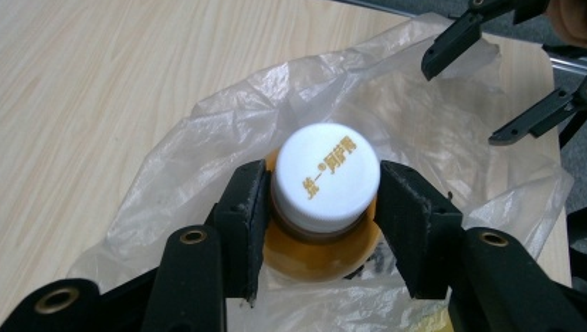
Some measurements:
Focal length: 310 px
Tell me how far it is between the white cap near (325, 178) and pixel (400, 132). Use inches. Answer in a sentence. The actual distance between the white cap near (325, 178) and pixel (400, 132) is close to 8.7 in.
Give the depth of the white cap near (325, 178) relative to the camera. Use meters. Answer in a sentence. From the lens, the white cap near (325, 178) is about 0.078 m away.
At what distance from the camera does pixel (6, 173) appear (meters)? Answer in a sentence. The depth of pixel (6, 173) is 0.255 m.
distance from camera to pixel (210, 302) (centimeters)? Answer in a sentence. The camera is separated from pixel (210, 302) by 5.0 cm.
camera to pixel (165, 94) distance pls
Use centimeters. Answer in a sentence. The distance from the camera to pixel (165, 94) is 28.6 cm.
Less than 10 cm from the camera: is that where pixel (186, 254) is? yep
